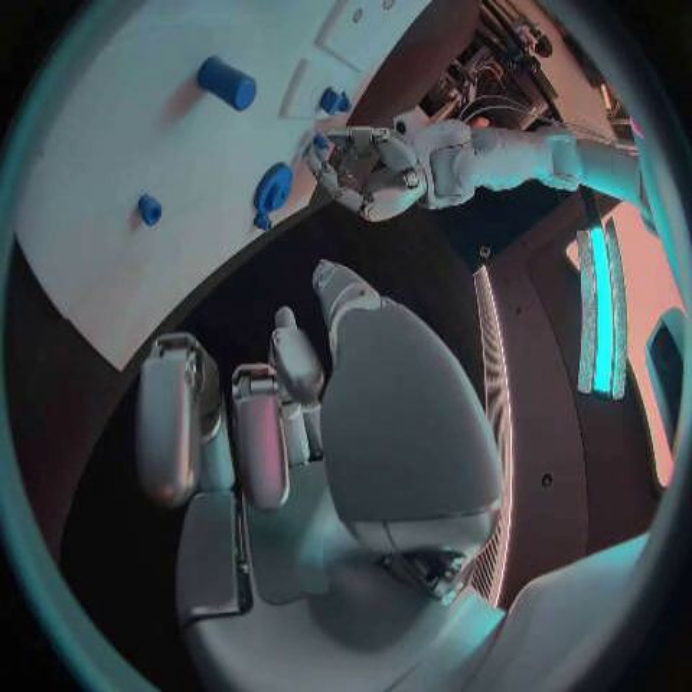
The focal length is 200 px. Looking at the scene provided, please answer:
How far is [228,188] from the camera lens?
152 mm

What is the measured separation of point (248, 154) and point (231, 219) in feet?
0.222

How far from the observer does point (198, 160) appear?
0.100m

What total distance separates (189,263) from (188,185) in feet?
0.263

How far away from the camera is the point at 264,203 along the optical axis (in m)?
0.211

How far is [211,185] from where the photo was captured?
0.130 metres

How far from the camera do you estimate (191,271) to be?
177 mm

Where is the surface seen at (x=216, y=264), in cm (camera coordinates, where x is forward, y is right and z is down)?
(21.7, -16.4, -8.6)

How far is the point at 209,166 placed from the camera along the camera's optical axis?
0.375 ft

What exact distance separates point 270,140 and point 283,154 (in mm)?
37

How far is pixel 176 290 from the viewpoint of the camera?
0.552 feet

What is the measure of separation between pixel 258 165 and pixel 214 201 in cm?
5.9

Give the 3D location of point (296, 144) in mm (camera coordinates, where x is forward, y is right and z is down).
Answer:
(190, -56, -202)

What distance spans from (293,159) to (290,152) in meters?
0.017

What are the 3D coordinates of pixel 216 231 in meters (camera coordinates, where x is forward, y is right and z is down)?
(0.178, -0.140, -0.103)

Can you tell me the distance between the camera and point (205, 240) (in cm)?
16.9

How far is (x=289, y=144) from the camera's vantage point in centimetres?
17.9
